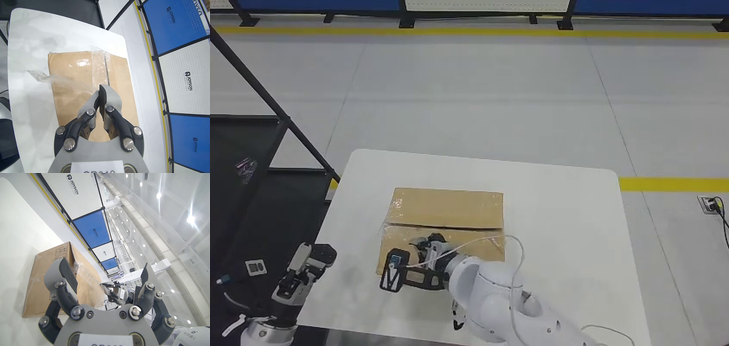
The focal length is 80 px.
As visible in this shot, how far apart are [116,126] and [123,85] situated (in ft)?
0.642

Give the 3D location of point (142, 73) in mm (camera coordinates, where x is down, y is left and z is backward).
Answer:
(-276, -859, -1703)

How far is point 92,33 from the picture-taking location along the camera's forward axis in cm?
41.2

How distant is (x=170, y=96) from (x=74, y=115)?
2.490 meters

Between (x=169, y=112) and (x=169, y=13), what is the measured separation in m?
2.299

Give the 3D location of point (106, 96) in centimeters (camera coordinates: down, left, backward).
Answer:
(1.2, -0.4, -9.3)

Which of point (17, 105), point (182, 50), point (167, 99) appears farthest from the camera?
point (167, 99)

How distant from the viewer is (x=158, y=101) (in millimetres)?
1977

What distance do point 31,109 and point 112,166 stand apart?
1.049 ft

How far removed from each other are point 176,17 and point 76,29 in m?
2.238

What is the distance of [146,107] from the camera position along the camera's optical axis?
1669 mm

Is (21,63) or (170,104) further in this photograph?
(170,104)

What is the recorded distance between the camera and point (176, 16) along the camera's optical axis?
1370 mm

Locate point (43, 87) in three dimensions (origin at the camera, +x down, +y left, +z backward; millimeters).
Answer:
(2, 211, -280)

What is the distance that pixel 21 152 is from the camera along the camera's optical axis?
226mm

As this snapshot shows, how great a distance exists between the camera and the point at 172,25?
58.51 inches

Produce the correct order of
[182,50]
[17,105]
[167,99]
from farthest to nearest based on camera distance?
[167,99] > [182,50] > [17,105]

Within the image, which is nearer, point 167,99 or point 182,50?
point 182,50

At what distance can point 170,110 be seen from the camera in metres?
1.960

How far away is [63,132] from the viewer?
0.068 meters

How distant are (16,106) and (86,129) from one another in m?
0.300

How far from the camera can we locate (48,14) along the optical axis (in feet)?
1.018

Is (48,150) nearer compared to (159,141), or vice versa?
(48,150)
